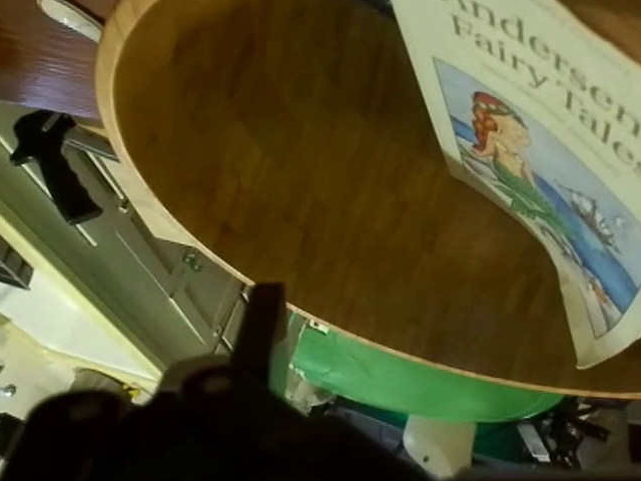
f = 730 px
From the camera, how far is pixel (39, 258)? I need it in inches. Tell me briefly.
60.5 inches.
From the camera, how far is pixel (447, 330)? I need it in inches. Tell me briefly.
15.2 inches.
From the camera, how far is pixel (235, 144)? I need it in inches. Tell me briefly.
14.3 inches.
